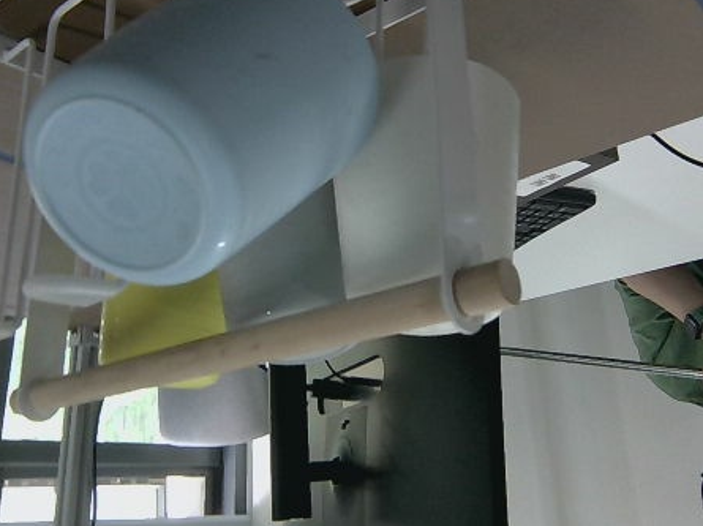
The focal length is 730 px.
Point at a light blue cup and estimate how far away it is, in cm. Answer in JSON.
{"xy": [188, 133], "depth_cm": 15.8}
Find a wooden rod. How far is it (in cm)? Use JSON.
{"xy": [487, 289], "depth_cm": 19.0}
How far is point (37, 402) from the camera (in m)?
0.314
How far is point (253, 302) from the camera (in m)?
0.278
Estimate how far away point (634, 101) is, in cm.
45.1
